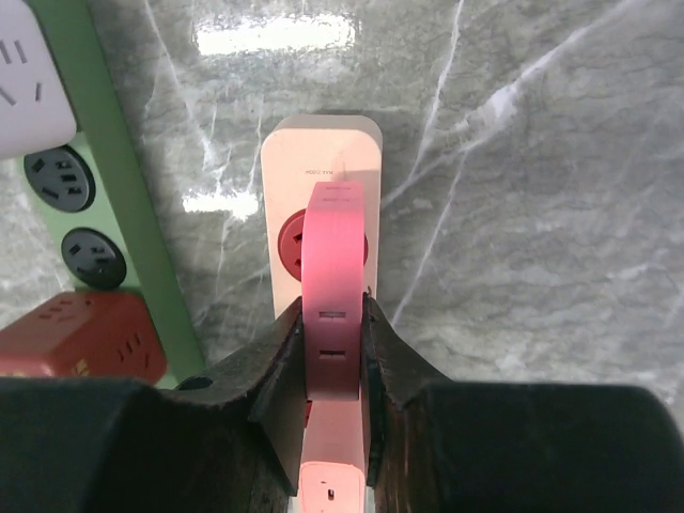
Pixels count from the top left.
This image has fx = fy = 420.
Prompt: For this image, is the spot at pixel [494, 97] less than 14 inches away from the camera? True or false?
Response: true

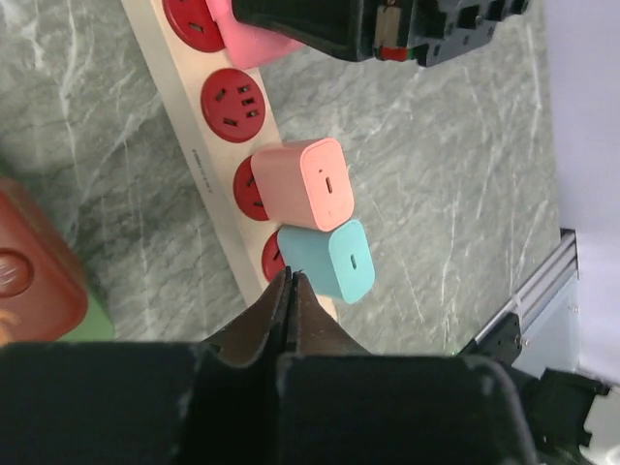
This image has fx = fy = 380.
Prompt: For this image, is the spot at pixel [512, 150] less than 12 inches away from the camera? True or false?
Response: false

